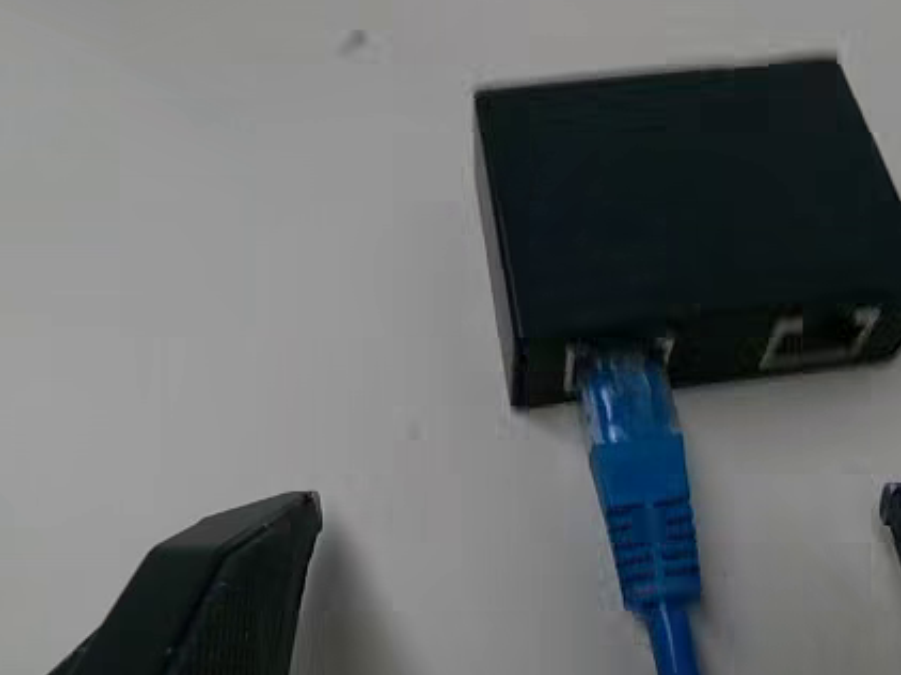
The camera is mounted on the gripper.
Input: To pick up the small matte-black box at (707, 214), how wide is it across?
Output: roughly 5.5 centimetres
